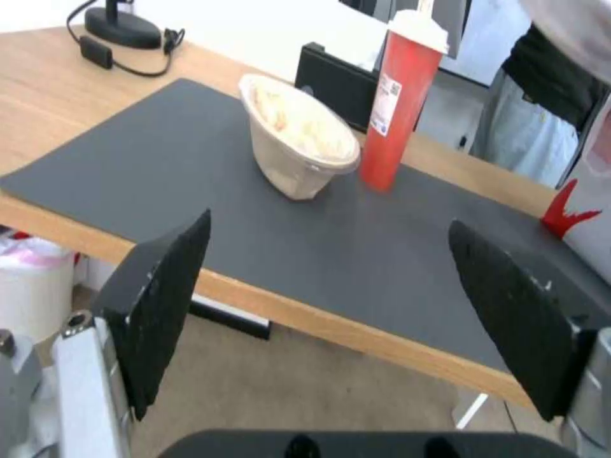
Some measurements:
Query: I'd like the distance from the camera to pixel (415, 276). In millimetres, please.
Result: 359 millimetres.
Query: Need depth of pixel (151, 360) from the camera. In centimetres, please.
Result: 8.9 centimetres.
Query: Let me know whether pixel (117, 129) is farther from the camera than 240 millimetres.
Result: Yes.
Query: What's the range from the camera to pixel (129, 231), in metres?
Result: 0.274 metres.
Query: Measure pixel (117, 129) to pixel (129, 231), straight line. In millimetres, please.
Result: 167 millimetres.
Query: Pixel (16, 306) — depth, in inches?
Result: 32.1 inches.
